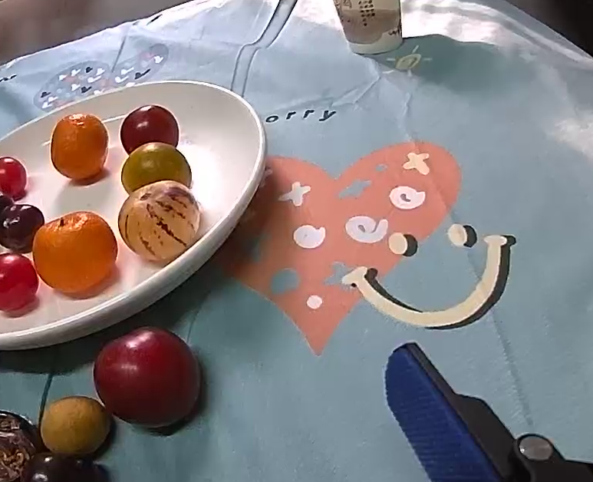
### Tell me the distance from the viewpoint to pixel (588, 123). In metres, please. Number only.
0.25

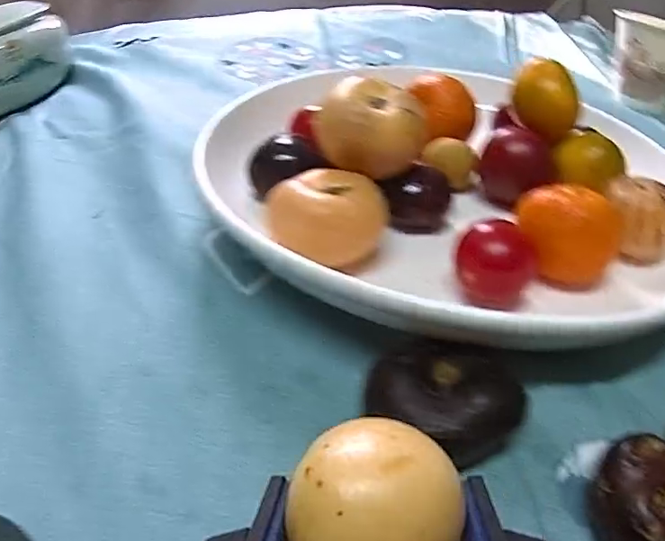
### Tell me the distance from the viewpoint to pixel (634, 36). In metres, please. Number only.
0.39

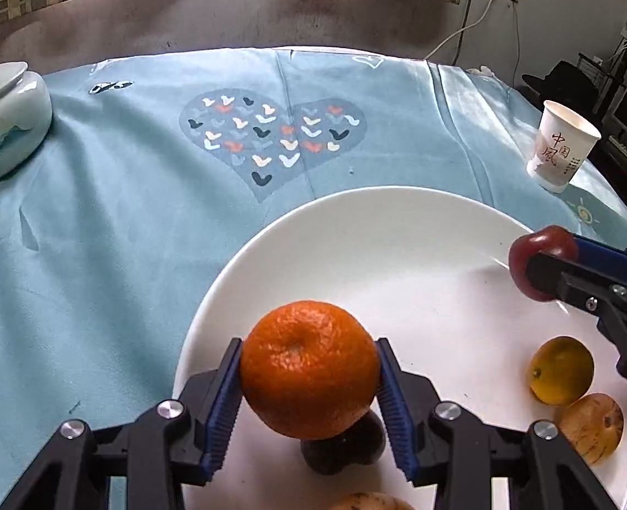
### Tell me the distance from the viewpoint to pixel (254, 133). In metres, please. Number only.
0.27

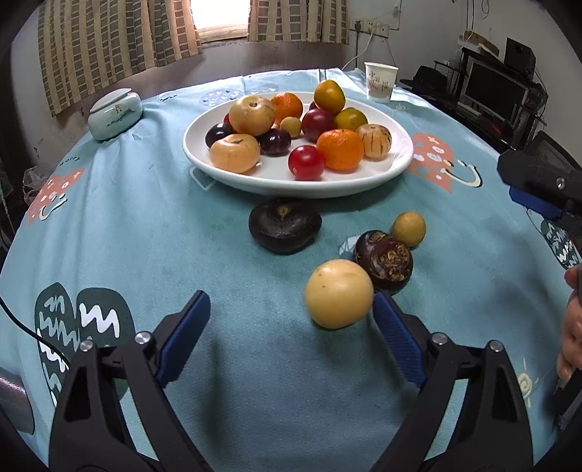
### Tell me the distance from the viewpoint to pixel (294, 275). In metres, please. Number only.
0.15

